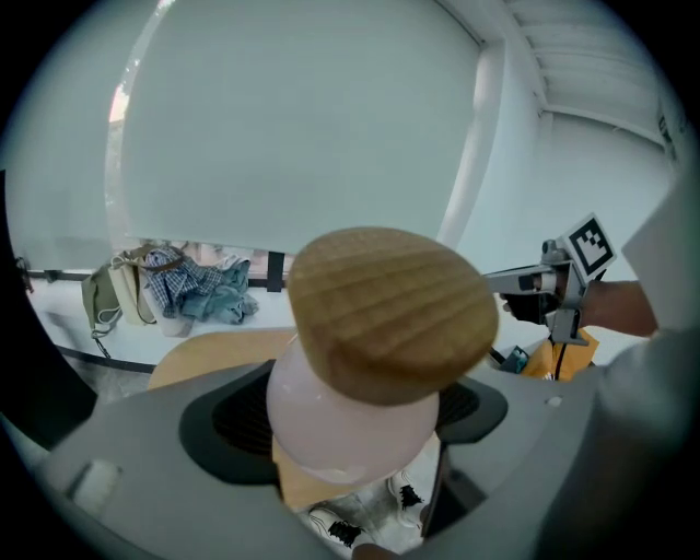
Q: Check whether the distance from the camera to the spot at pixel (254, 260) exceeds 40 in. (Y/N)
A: N
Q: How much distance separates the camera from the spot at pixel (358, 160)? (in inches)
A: 24.5
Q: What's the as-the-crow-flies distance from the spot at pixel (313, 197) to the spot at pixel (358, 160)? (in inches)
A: 10.0
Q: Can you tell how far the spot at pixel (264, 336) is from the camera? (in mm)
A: 508
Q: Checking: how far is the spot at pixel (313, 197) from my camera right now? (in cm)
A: 64.4
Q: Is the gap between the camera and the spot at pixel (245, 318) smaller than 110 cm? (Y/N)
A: Y
